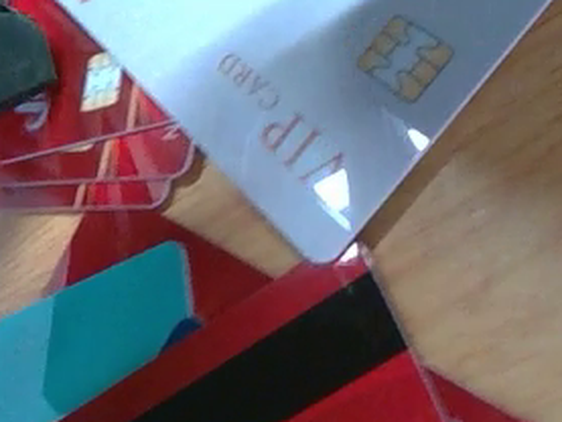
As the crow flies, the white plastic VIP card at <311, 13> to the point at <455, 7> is 2.2 cm.
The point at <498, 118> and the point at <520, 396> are 3.2 cm apart.
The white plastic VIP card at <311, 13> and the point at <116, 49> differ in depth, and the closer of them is the white plastic VIP card at <311, 13>.
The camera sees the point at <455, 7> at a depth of 10.0 cm.
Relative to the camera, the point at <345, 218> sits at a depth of 9.9 cm.
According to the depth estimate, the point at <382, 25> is 10.5 cm from the camera.
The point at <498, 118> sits 9.5 cm from the camera.
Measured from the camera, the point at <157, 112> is 12.4 cm away.
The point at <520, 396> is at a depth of 8.4 cm.
